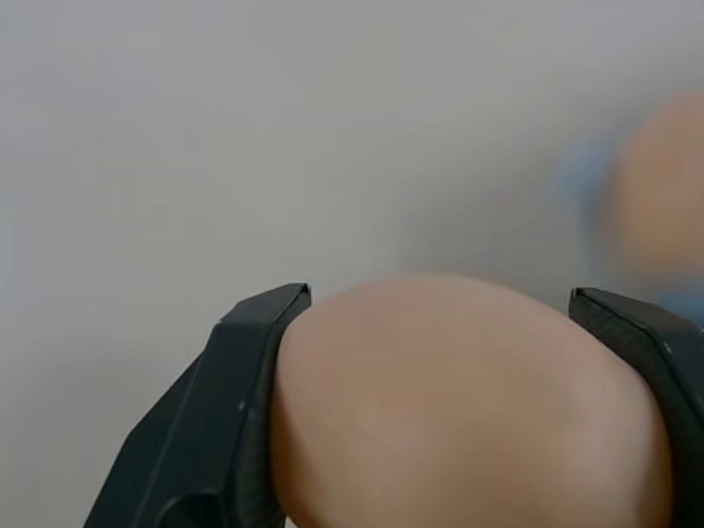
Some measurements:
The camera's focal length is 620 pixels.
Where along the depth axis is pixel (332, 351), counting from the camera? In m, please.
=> 0.071
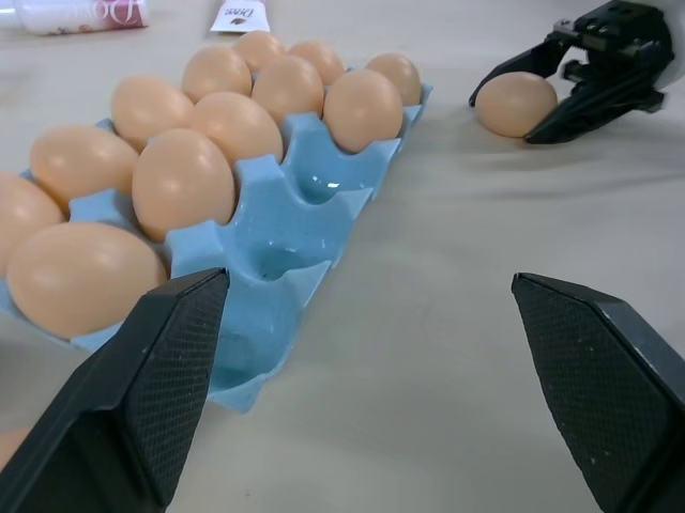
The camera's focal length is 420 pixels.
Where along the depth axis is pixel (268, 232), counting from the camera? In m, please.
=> 0.178
